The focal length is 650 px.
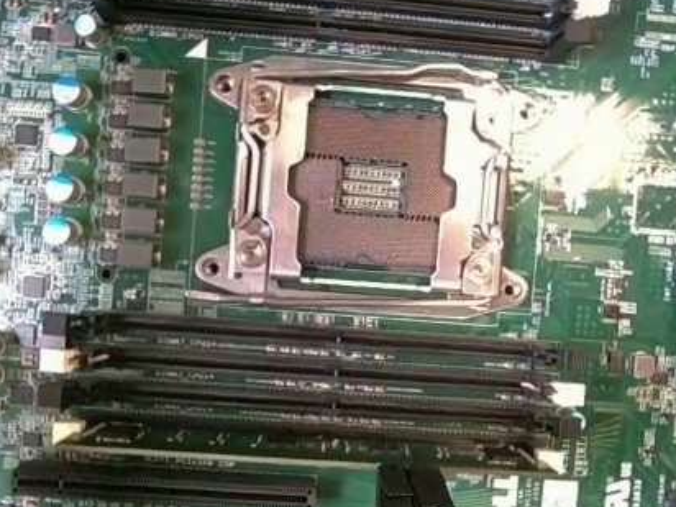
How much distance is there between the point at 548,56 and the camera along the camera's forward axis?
0.659 ft

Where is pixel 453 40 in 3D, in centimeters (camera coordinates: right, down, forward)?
(3.6, -6.6, 20.2)

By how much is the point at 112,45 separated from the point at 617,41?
0.16 metres

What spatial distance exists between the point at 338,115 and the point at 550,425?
114 millimetres

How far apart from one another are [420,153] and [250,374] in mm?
86

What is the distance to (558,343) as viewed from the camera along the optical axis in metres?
0.20

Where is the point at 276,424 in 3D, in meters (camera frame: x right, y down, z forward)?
(-0.019, 0.053, 0.198)

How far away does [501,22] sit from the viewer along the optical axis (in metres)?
0.20

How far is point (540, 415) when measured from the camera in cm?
19.1

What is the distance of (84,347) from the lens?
19.2 cm

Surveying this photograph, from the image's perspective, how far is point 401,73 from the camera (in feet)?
0.66

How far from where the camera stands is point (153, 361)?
197 millimetres

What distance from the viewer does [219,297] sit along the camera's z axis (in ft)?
0.63

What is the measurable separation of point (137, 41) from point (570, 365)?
167mm

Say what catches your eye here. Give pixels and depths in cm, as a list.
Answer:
- motherboard (657, 112): 20.5 cm
- ram (314, 433): 19.8 cm
